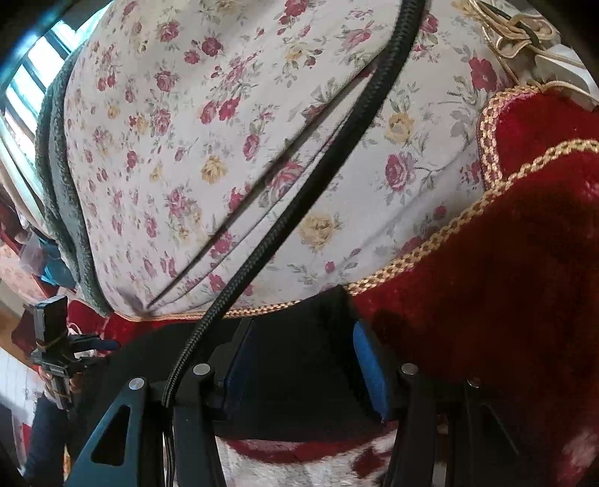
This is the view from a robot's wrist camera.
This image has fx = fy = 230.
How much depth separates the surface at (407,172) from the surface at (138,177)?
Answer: 0.106 m
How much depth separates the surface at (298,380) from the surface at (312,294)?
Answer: 0.037 m
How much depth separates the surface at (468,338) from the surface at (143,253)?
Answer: 0.163 m
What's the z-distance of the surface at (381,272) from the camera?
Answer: 0.148 m
